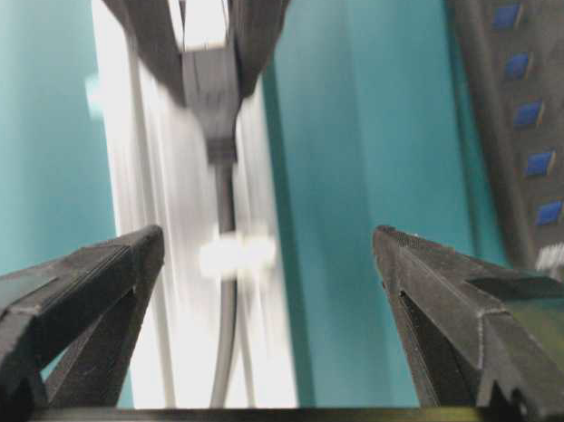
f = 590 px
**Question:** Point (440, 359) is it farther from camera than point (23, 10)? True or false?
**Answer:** False

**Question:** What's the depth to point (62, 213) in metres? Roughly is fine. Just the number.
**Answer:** 0.24

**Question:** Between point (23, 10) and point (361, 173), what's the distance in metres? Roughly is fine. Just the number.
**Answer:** 0.16

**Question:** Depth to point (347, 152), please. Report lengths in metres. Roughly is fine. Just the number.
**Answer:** 0.26

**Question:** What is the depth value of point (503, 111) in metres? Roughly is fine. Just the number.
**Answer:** 0.25

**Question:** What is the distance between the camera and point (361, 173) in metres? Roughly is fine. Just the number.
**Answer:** 0.26

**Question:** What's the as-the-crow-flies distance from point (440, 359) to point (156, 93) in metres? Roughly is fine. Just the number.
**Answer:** 0.16

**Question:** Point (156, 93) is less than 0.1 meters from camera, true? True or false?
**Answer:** False

